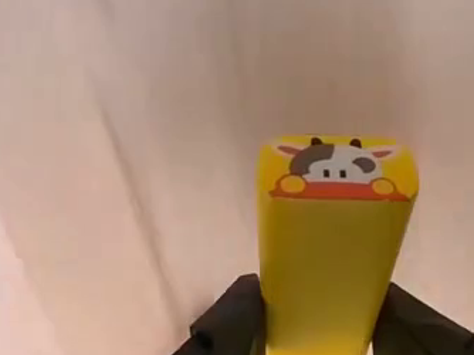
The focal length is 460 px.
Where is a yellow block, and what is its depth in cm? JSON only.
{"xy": [337, 182], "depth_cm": 7.1}
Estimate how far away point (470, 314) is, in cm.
17.1
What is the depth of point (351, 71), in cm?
13.4
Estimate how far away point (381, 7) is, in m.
0.126
